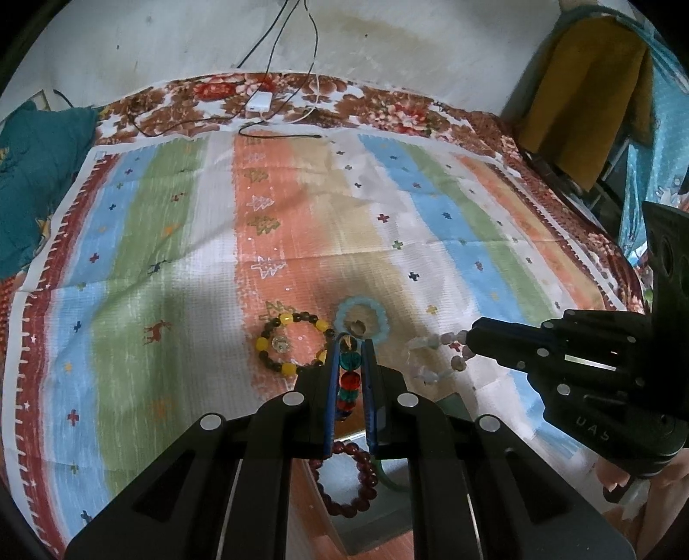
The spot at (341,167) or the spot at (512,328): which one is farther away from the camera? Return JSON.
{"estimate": "spot at (341,167)"}
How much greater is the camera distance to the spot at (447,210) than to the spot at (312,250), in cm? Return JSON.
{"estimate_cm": 13.6}
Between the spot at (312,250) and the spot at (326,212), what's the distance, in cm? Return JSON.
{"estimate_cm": 8.4}
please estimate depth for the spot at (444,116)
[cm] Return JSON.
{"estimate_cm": 85.6}
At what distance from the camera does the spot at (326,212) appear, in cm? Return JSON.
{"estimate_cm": 40.0}
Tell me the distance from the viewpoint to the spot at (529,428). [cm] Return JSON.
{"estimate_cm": 24.3}
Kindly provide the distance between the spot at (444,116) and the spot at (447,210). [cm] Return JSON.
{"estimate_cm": 66.0}
